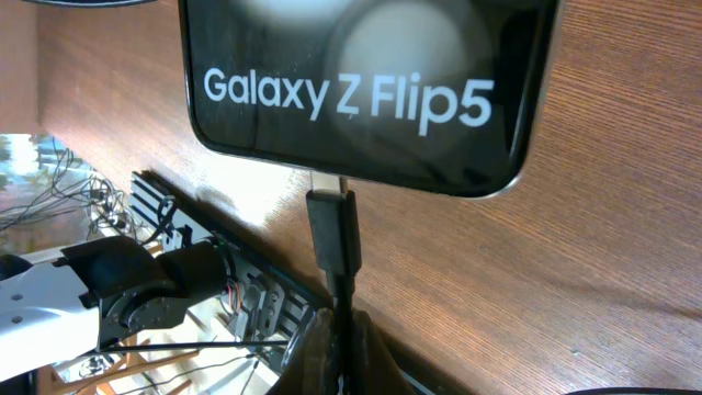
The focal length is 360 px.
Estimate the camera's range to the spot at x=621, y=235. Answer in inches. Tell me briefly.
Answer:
From the viewpoint of this photo, the spot at x=621, y=235 is 9.0 in away.
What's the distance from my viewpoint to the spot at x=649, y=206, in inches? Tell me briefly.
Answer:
The spot at x=649, y=206 sits 8.6 in from the camera.
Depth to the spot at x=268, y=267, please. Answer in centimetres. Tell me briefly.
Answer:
Looking through the camera, the spot at x=268, y=267 is about 38.2 cm away.
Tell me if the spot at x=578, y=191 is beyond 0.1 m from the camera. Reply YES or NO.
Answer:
YES
